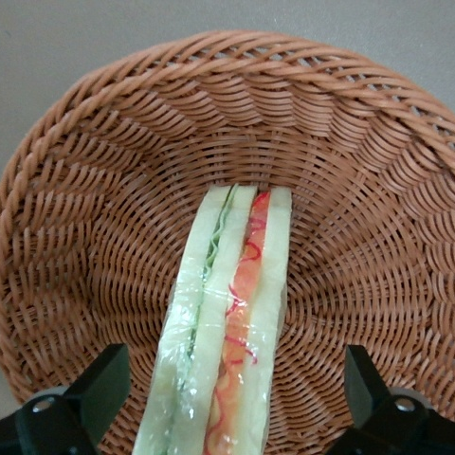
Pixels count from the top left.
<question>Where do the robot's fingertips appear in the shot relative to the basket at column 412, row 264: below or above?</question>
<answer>below</answer>
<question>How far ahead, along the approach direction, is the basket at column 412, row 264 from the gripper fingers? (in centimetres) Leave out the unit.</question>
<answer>6.2</answer>
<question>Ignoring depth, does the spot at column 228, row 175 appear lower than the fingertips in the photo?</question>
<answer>no</answer>
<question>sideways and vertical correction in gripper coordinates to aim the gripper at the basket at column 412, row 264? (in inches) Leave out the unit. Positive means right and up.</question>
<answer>4.0, 0.9</answer>
